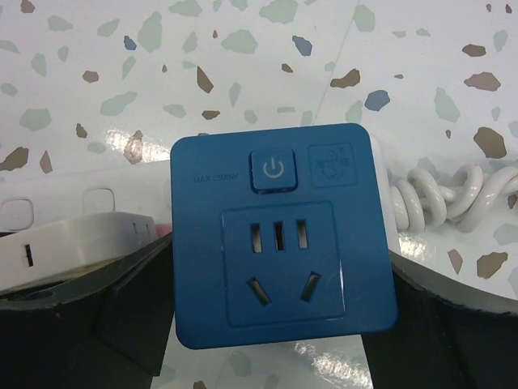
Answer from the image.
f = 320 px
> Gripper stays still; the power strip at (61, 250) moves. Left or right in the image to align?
Right
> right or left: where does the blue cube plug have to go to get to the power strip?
Left
